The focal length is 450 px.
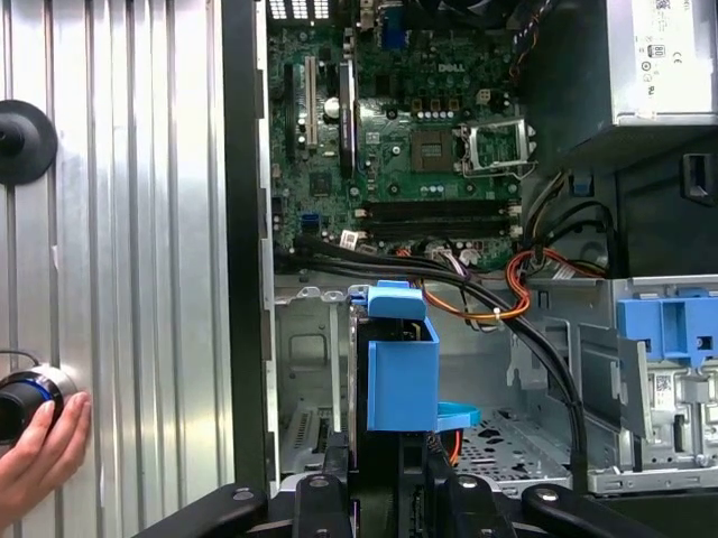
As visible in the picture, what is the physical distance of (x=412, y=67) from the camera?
1.436ft

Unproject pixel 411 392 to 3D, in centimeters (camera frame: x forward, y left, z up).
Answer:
(12.2, -1.4, -3.3)

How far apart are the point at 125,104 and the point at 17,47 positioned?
0.393 ft

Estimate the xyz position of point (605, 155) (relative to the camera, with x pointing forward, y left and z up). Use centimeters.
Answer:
(37.4, -21.0, 10.1)

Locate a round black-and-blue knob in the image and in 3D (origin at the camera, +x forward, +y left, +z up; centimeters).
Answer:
(20, 401), at (38.8, 30.0, -11.4)

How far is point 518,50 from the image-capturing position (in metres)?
0.434

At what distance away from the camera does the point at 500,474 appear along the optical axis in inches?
12.35

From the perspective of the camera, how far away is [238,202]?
27.1 centimetres

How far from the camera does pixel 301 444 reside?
33.7 cm

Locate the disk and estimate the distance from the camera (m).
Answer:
[403, 377], 0.121 m

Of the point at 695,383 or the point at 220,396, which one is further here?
the point at 220,396

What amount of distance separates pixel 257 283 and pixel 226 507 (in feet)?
0.596

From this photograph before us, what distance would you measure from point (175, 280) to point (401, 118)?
27.5cm

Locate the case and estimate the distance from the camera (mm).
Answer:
(242, 224), 271 mm

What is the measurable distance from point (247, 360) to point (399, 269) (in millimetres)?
150

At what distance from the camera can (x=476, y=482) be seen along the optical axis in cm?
10.6

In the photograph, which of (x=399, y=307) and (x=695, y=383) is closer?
(x=399, y=307)

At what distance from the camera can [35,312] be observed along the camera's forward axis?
0.432 meters

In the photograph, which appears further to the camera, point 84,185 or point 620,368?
point 84,185

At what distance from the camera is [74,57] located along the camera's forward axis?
44.1 centimetres
